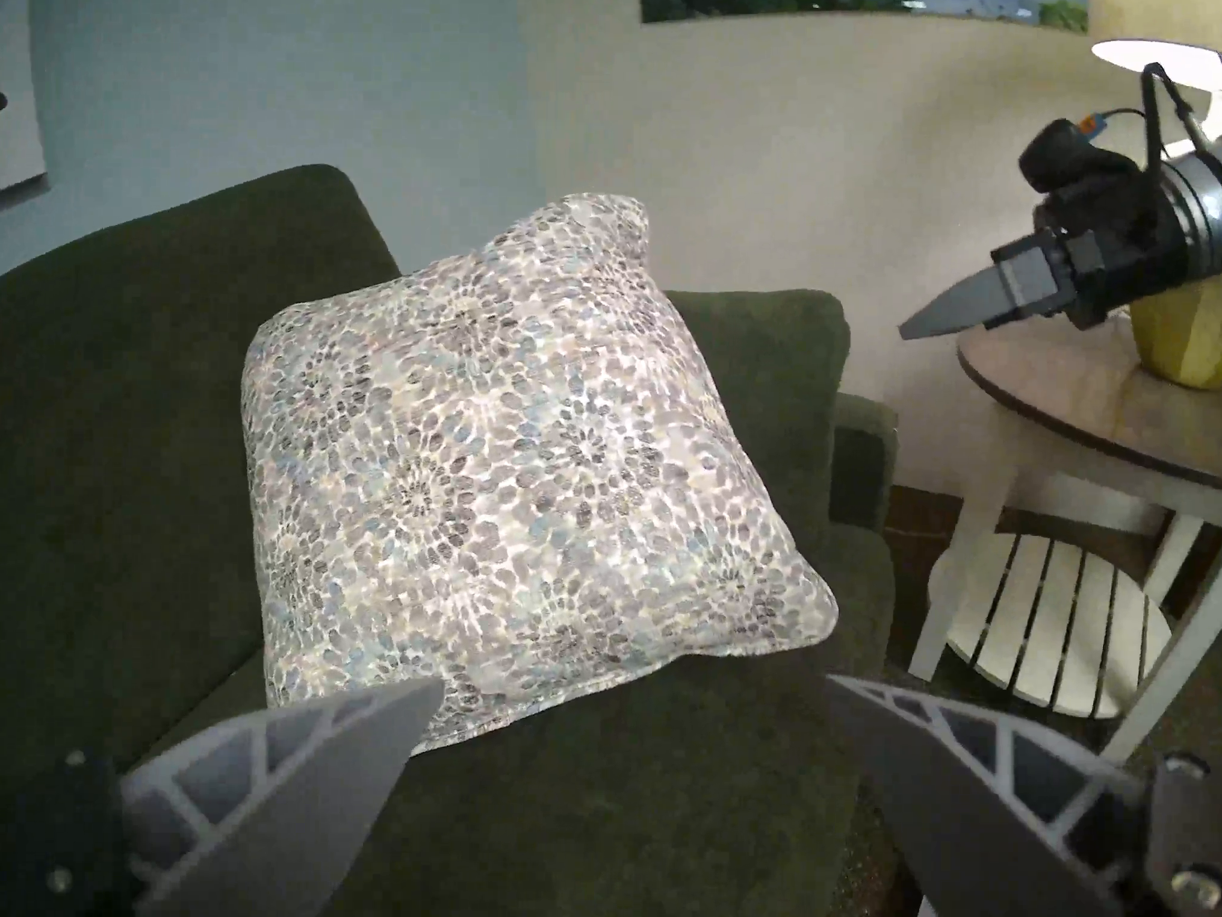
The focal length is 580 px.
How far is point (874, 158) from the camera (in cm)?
119.6
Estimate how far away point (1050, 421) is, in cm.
67.6
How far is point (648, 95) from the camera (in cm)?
131.4
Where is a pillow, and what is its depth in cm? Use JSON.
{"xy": [512, 501], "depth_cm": 37.0}
